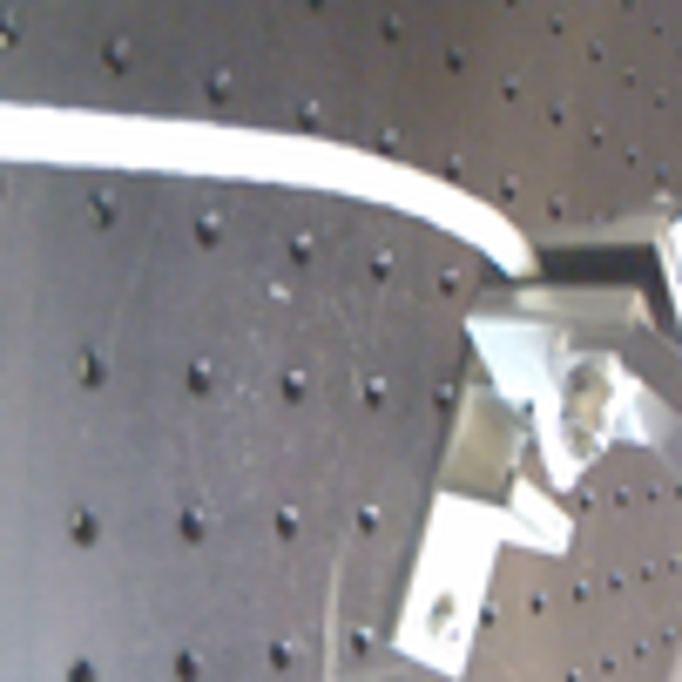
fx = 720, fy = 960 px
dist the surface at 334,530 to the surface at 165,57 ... 9 centimeters
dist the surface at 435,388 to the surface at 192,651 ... 8 centimeters
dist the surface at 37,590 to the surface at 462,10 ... 16 centimeters
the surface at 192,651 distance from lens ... 15 centimeters
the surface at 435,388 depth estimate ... 19 centimeters
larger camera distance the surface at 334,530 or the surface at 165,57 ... the surface at 334,530
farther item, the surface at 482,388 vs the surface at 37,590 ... the surface at 482,388
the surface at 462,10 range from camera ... 20 centimeters
